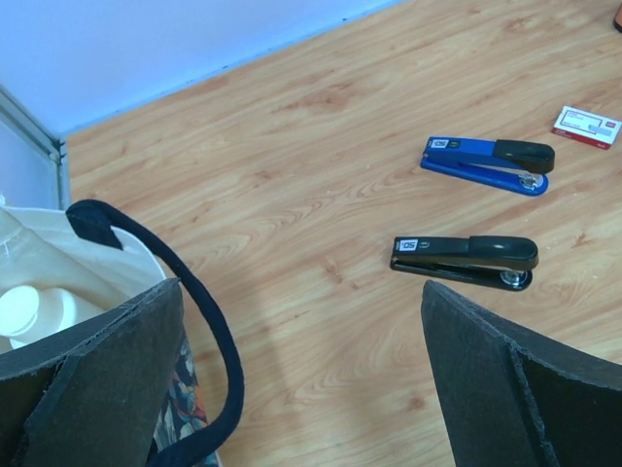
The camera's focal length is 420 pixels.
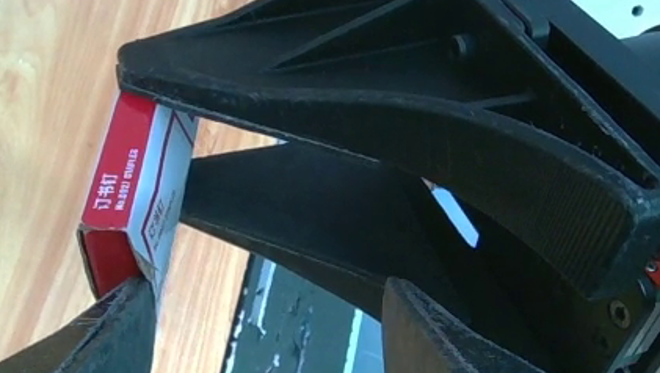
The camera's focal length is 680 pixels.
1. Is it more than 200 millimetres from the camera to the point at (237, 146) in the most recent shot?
yes
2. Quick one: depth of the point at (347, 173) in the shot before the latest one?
573 millimetres
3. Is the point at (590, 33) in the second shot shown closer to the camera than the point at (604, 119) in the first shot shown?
yes
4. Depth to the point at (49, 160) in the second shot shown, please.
277 millimetres
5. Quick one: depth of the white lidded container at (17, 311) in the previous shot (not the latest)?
370 millimetres
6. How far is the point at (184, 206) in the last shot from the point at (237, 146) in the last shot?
203 millimetres
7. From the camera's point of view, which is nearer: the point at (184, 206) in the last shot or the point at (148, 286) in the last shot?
the point at (148, 286) in the last shot
